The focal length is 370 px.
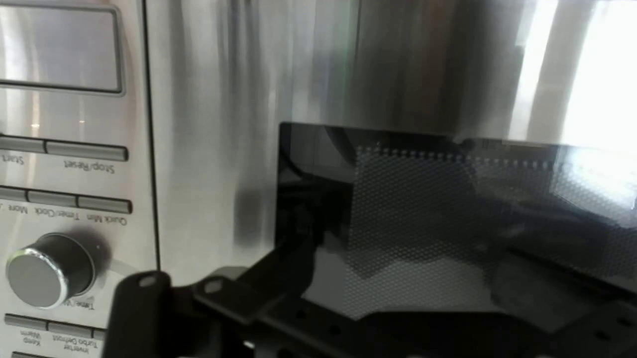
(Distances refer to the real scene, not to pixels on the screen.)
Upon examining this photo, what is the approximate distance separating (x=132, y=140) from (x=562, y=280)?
0.509 feet

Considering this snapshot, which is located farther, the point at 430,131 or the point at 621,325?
the point at 430,131

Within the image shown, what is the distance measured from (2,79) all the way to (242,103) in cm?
9.8

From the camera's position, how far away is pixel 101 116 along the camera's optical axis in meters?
0.14

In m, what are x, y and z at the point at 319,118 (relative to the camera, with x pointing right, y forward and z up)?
(-0.001, 0.135, 0.023)

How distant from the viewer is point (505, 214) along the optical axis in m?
0.14

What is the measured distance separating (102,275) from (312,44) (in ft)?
0.45

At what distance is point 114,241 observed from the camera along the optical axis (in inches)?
6.22

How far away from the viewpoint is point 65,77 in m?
0.14

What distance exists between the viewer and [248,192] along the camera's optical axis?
14.6 cm

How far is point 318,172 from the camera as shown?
14.1 centimetres

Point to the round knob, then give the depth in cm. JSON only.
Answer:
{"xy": [35, 281], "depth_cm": 15.1}

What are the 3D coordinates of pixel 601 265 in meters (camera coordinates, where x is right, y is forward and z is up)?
(0.105, 0.137, -0.032)

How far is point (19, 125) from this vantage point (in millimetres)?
149

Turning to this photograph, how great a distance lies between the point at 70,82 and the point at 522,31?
166 mm

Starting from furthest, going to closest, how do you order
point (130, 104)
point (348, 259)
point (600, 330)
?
point (130, 104) → point (348, 259) → point (600, 330)

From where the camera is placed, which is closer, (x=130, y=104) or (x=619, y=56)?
(x=619, y=56)

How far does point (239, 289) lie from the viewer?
9.3 centimetres
